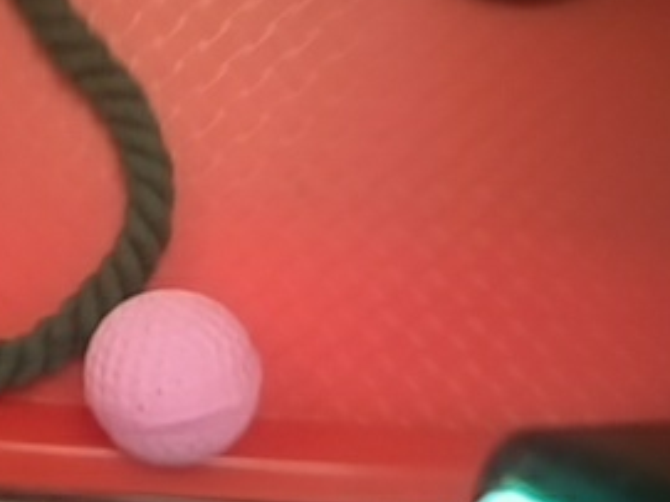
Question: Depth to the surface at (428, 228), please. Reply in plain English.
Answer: Close to 22.4 cm.

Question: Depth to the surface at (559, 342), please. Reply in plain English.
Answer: Close to 23.0 cm.

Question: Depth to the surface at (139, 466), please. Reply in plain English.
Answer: Close to 18.9 cm.

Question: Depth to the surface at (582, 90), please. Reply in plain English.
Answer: Close to 23.6 cm.

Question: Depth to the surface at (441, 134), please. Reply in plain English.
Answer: Close to 22.7 cm.

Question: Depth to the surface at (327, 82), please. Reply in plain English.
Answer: Close to 22.1 cm.

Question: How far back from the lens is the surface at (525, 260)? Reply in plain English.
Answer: 23.0 cm.

